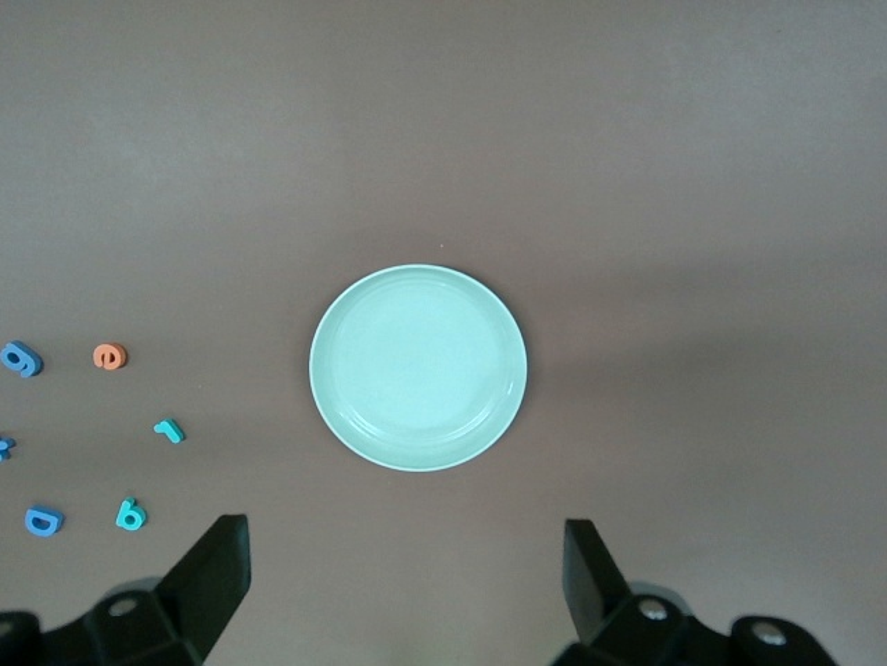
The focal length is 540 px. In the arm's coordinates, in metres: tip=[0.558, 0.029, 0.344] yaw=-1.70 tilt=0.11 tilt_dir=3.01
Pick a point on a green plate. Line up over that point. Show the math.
Green plate: at (417, 368)
Going straight down, the gripper lands at: (431, 315)
Gap right in the picture ≈ -0.013 m
Gap up in the picture ≈ -0.052 m
Picture right, in the arm's axes = (cos(yaw), sin(yaw)) = (cos(-1.70), sin(-1.70)) = (-0.129, -0.992)
Picture up, in the arm's axes = (-sin(yaw), cos(yaw)) = (0.992, -0.129)
Move = gap right · picture right + gap up · picture up = -0.013 · (-0.129, -0.992) + (-0.052) · (0.992, -0.129) = (-0.050, 0.020) m
Goal = tip + move = (0.558, 0.029) + (-0.050, 0.020) = (0.508, 0.049) m
Length of the move = √((-0.050)² + 0.020²) = 0.054 m
Already lined up (within 0.02 m)? 0.054 ≥ 0.02, so no
